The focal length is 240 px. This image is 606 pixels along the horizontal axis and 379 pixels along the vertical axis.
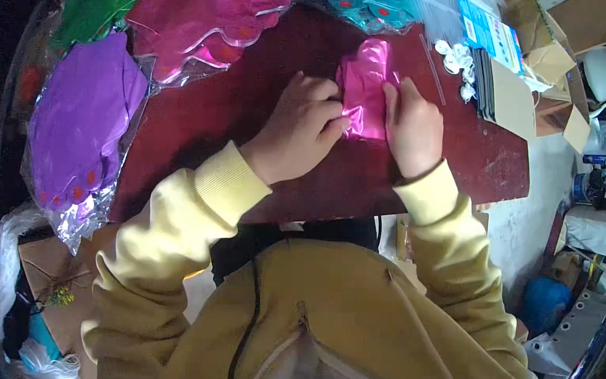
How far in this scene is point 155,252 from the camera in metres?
0.177

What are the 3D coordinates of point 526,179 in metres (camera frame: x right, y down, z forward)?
(0.441, -0.014, 0.321)

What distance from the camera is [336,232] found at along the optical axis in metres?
0.319

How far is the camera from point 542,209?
103.2 centimetres

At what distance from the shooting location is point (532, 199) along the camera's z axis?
101.0cm

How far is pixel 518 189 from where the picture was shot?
315 mm

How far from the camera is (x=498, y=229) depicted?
39.11 inches

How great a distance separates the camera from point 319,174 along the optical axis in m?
0.302

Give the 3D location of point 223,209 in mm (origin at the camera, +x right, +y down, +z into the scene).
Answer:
(-71, 18, 206)

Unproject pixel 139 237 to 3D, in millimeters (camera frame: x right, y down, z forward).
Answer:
(-147, 44, 175)

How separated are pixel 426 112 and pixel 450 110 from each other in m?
0.122

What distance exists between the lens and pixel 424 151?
0.742 feet

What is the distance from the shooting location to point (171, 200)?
18.8 centimetres
